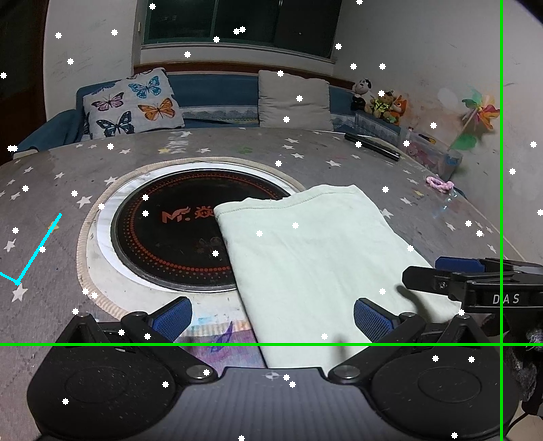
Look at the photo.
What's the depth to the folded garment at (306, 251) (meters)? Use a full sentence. The estimated depth of the folded garment at (306, 251) from the camera is 0.255m.
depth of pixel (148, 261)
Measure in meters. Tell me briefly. In this image, the depth of pixel (148, 261) is roughly 0.227m.
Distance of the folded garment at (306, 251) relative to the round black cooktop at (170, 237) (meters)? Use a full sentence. In the real scene, the round black cooktop at (170, 237) and the folded garment at (306, 251) are separated by 0.146m, point to point.
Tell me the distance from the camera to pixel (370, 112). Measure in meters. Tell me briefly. Along the camera's viewing axis, pixel (370, 112) is 1.916m out.
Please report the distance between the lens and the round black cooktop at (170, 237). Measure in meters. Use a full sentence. The camera is separated from the round black cooktop at (170, 237) by 0.259m.
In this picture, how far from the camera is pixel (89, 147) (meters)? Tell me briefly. Pixel (89, 147) has a depth from the camera of 0.416m.
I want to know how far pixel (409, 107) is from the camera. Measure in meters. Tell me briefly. The distance between the lens and pixel (409, 107) is 1.668m.
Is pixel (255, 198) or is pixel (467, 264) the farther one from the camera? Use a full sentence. Between pixel (467, 264) and pixel (255, 198), the one that lies farther from the camera is pixel (255, 198).
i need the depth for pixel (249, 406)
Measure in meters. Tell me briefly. Pixel (249, 406) sits 0.048m from the camera.
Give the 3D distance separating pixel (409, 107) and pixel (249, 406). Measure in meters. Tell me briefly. From pixel (409, 107) to pixel (249, 406) it is 2.266m.
